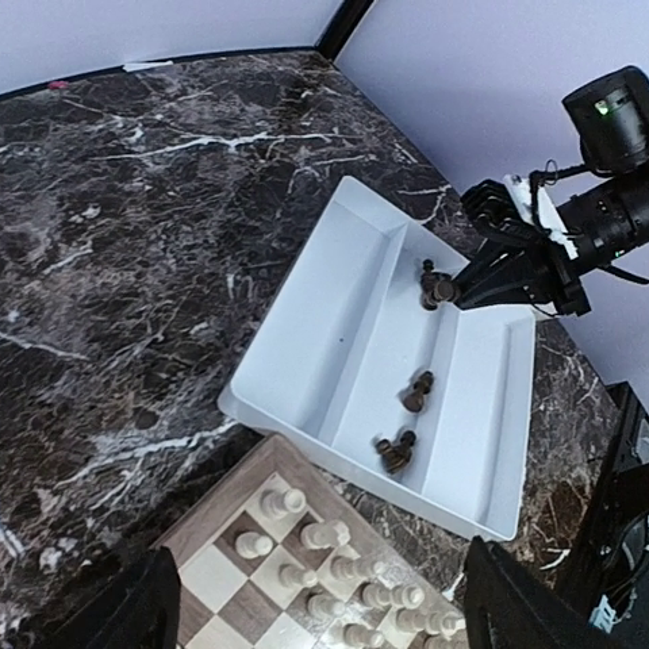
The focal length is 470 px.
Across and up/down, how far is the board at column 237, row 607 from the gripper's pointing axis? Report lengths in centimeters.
left 4.6 centimeters and down 15.7 centimeters
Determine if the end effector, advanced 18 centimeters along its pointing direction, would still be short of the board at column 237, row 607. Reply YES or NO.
NO
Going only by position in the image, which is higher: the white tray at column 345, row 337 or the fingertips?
the white tray at column 345, row 337
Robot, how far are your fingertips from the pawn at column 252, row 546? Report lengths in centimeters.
~17.3 centimeters
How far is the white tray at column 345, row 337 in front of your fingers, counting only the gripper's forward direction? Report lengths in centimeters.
~29.2 centimeters
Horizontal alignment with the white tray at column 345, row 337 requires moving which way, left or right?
right
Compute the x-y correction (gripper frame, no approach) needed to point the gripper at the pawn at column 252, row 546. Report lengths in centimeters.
left 3.7 centimeters and down 12.8 centimeters
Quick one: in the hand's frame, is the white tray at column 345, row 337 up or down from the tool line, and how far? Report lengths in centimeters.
down 8.1 centimeters
